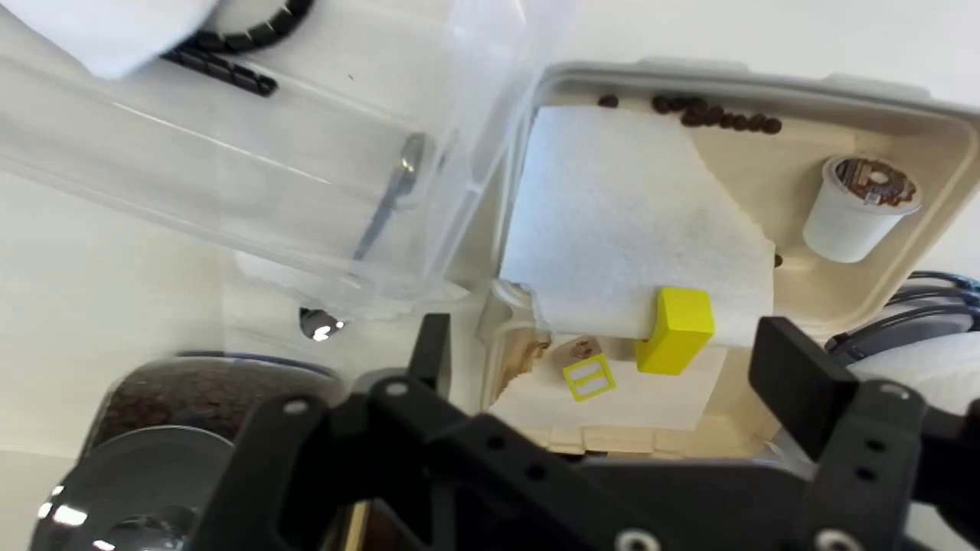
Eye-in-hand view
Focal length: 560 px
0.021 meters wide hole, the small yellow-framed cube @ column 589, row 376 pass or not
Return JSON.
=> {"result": false}
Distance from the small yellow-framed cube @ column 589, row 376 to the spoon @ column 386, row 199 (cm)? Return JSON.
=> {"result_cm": 19.8}
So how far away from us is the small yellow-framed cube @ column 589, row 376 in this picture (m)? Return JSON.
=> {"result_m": 0.417}
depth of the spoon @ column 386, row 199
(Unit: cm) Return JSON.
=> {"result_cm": 34.1}
